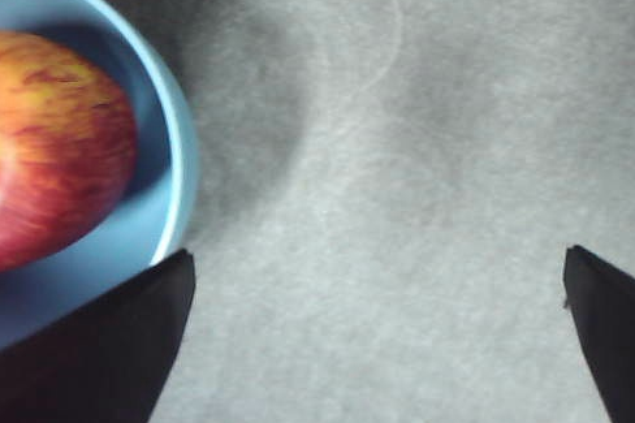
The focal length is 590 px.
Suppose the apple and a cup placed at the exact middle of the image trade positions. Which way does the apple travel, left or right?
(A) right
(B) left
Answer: A
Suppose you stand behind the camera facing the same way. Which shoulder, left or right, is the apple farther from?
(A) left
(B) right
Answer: B
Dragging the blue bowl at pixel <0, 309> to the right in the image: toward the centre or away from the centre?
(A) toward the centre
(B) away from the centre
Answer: A
